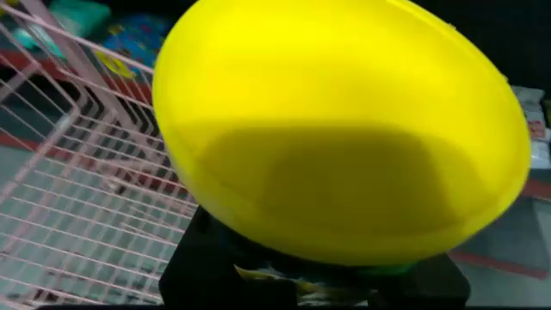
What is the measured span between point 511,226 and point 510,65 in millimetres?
634

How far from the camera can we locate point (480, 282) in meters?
1.005

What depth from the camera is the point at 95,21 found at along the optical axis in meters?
0.693

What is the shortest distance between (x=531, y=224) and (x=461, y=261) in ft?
1.046

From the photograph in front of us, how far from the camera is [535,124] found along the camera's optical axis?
676mm

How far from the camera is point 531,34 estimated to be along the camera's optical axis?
67.8cm

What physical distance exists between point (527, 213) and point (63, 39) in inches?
58.34

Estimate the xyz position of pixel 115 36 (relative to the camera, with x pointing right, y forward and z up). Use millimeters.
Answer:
(-373, 645, 285)

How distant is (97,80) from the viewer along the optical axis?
0.466 metres

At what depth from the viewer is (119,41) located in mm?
639

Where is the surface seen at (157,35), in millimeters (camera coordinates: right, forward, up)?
(-295, 689, 306)

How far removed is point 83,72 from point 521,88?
3.239 feet

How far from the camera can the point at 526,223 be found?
1.055 metres

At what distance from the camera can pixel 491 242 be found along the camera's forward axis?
101.6 cm

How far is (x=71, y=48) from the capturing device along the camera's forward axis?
41.4 centimetres

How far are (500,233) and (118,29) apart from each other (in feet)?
4.556

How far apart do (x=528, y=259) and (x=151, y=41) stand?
1400 millimetres

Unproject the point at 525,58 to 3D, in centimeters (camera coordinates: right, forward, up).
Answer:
(64.8, 72.8, 26.1)
